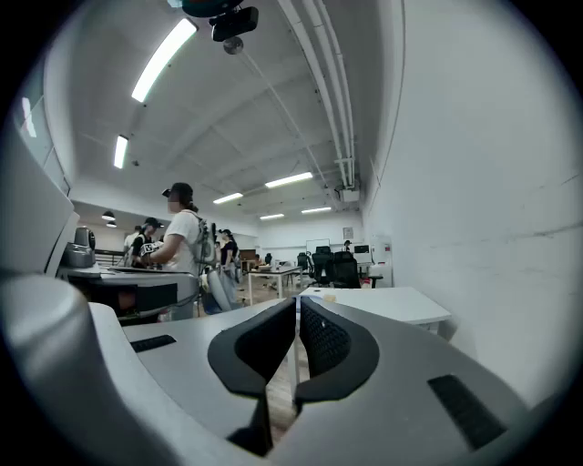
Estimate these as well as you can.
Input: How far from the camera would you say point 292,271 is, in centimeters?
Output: 284.9 centimeters
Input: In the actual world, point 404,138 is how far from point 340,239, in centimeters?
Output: 449.5 centimeters
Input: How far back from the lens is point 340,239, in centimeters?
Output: 515.1 centimeters
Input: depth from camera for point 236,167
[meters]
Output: 3.643 meters
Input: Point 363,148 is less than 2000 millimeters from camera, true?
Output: No
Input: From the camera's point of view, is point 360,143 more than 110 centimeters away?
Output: Yes
